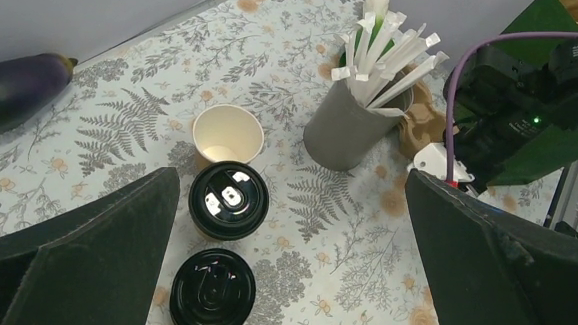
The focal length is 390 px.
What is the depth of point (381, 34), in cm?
51.6
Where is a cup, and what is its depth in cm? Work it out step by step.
Position in the image: (227, 132)
Edge pixels: (193, 138), (261, 129)
Size in the image = sqrt((261 - 193)^2 + (138 - 129)^2) = 69 px
Physical size: about 8.6 cm
Depth = focal length * physical size / size in the image = 390 * 8.6 / 69 = 48.6 cm
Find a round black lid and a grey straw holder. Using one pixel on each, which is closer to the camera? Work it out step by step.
Round black lid: pixel (214, 284), depth: about 43.4 cm
Grey straw holder: pixel (342, 131), depth: about 53.9 cm
Compare the depths: 43.4 < 53.9
Answer: round black lid
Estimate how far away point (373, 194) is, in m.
0.61
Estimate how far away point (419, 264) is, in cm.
57.5
